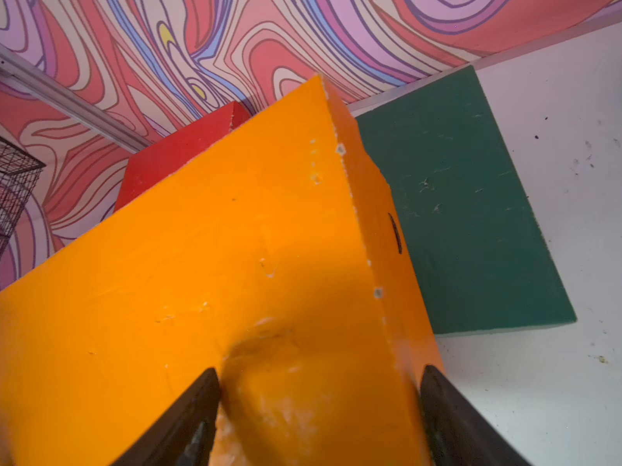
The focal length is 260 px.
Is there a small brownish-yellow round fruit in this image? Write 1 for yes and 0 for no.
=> 0
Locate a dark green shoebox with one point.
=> (x=465, y=226)
